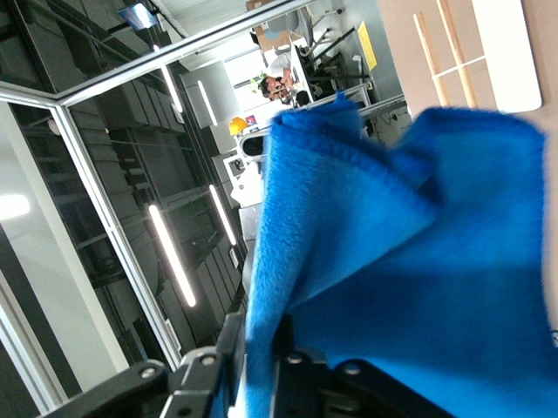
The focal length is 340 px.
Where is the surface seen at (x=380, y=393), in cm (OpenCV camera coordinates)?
(2.9, 5.3, 9.7)

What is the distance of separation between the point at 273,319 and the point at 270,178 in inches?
2.15

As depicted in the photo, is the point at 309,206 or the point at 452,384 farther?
the point at 452,384

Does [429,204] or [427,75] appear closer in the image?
[429,204]

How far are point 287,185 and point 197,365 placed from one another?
2.79 inches

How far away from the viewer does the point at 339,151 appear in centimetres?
12.6

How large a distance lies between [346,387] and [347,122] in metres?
0.096

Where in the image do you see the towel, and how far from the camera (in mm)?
(418, 260), 154 mm

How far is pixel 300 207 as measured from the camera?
0.424 ft

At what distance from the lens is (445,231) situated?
15.2 cm

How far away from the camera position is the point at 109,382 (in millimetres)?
104

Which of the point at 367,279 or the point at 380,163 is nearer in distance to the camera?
the point at 380,163

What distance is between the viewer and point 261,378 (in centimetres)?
13.2

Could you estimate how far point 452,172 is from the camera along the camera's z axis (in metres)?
0.149

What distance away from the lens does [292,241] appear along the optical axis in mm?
131

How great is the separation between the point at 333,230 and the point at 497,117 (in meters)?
0.090

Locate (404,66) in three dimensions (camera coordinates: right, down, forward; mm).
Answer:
(403, -472, 1098)

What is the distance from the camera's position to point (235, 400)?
12.9cm
